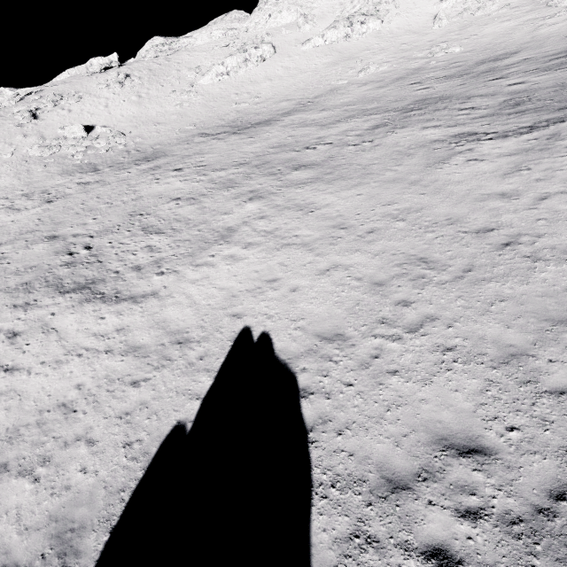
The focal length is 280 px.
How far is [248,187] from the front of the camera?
18.1 meters

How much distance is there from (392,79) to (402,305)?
3215cm

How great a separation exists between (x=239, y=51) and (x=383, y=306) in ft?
157

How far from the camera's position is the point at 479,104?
58.0 feet

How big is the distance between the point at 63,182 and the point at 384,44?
4195 cm

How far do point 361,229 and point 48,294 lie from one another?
15.7m

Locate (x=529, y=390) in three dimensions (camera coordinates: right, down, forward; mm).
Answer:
(5393, 2342, 6219)

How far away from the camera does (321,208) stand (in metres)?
14.4

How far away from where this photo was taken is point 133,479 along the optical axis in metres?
7.46

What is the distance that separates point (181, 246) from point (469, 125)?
56.9 ft

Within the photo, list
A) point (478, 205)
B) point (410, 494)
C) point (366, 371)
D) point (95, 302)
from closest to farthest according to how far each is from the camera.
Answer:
point (410, 494) < point (366, 371) < point (478, 205) < point (95, 302)

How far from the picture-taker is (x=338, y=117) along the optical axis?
2431 cm

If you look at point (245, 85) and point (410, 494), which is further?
point (245, 85)

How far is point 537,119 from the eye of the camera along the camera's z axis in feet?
45.8

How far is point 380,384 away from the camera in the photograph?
7.41m

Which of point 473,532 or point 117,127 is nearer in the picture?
point 473,532

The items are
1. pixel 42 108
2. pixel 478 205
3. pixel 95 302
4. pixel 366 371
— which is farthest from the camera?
pixel 42 108

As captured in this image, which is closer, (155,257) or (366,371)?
(366,371)

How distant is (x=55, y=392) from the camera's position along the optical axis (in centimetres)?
1015

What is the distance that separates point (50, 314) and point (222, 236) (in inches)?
345

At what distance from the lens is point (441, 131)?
16.3 meters

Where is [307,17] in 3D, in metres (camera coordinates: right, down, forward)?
(3.83, -41.85, 44.56)

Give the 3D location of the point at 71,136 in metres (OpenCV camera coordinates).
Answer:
(-25.05, -17.31, 33.47)
